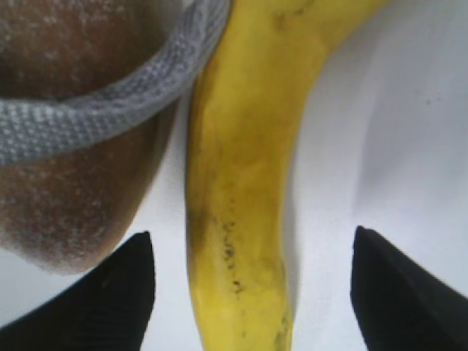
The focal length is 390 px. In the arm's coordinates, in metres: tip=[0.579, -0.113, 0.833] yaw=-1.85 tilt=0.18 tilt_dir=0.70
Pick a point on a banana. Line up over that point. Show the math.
Banana: pixel (238, 199)
Spot straight below the gripper: (252, 252)
Offset right in the image ≈ -0.004 m
Offset up in the image ≈ 0.019 m
Image right, in the arm's axes = (cos(yaw), sin(yaw)) = (cos(-1.85), sin(-1.85)) = (-0.276, -0.961)
Image up, in the arm's axes = (-sin(yaw), cos(yaw)) = (0.961, -0.276)
Move = offset right × image right + offset up × image up = -0.004 × (-0.276, -0.961) + 0.019 × (0.961, -0.276) = (0.019, -0.001) m
Target = tip + move = (0.579, -0.113) + (0.019, -0.001) = (0.598, -0.114) m
Length of the move = √(0.019² + (-0.001)²) = 0.019 m
Lined up to begin with (within 0.02 m)? 0.019 < 0.02, so yes
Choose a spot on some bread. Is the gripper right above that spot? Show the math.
Bread: pixel (72, 175)
Spot straight below the gripper: (252, 252)
Offset right in the image ≈ -0.042 m
Offset up in the image ≈ 0.032 m
Image right, in the arm's axes = (cos(yaw), sin(yaw)) = (cos(-1.85), sin(-1.85)) = (-0.276, -0.961)
Image up, in the arm's axes = (-sin(yaw), cos(yaw)) = (0.961, -0.276)
Move = offset right × image right + offset up × image up = -0.042 × (-0.276, -0.961) + 0.032 × (0.961, -0.276) = (0.042, 0.032) m
Target = tip + move = (0.579, -0.113) + (0.042, 0.032) = (0.621, -0.081) m
Length of the move = √(0.042² + 0.032²) = 0.053 m
Lined up (within 0.02 m)? 0.053 ≥ 0.02, so no
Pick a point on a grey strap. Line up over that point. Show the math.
Grey strap: pixel (112, 107)
Spot straight below the gripper: (252, 252)
Offset right in the image ≈ -0.023 m
Offset up in the image ≈ 0.051 m
Image right, in the arm's axes = (cos(yaw), sin(yaw)) = (cos(-1.85), sin(-1.85)) = (-0.276, -0.961)
Image up, in the arm's axes = (-sin(yaw), cos(yaw)) = (0.961, -0.276)
Move = offset right × image right + offset up × image up = -0.023 × (-0.276, -0.961) + 0.051 × (0.961, -0.276) = (0.055, 0.008) m
Target = tip + move = (0.579, -0.113) + (0.055, 0.008) = (0.634, -0.105) m
Length of the move = √(0.055² + 0.008²) = 0.056 m
Lined up to begin with (within 0.02 m)? 0.056 ≥ 0.02, so no
